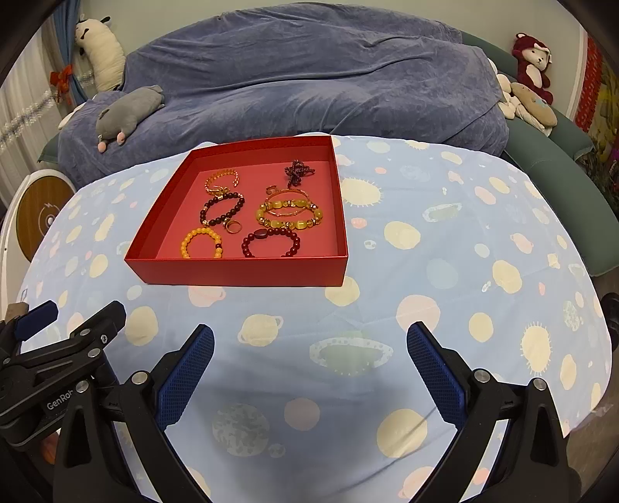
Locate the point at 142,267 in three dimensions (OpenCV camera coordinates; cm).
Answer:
(-18.4, 0.8, 21.6)

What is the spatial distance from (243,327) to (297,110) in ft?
2.593

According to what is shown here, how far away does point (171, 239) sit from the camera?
0.286 meters

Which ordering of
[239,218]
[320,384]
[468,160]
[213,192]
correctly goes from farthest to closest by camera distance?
1. [468,160]
2. [213,192]
3. [239,218]
4. [320,384]

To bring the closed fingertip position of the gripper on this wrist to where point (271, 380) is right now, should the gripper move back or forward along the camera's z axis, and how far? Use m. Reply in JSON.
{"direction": "forward", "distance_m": 0.058}

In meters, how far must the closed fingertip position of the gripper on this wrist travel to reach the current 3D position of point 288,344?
0.089

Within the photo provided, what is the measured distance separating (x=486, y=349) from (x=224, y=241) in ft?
1.062

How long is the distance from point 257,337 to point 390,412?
13.7 cm

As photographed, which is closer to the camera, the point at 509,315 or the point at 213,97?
the point at 509,315

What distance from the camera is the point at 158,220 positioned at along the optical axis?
10.66 inches

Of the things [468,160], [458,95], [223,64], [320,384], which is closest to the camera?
[320,384]

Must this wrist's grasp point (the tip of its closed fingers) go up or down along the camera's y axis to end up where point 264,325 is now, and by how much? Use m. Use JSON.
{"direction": "down", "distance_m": 0.026}

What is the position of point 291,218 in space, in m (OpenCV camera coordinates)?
(-0.024, -0.052, 0.298)

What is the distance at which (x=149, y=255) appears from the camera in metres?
0.253

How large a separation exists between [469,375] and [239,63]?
1.357m

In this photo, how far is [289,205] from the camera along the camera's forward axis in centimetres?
30.9

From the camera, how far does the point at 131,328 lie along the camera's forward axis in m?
0.212

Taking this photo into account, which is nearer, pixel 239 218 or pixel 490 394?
pixel 490 394

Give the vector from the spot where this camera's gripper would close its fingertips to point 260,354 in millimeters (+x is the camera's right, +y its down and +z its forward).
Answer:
(-47, 48, 72)

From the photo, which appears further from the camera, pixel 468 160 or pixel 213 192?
pixel 468 160

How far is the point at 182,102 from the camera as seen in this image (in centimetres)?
91.8

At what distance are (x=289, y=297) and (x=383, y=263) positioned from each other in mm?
107

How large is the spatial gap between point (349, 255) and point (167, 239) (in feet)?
0.795

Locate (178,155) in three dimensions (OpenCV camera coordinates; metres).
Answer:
(-0.297, -0.235, 0.443)

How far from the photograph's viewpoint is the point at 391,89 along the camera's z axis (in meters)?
0.781

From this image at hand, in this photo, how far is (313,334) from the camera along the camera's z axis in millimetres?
212

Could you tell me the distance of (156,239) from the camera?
10.63 inches
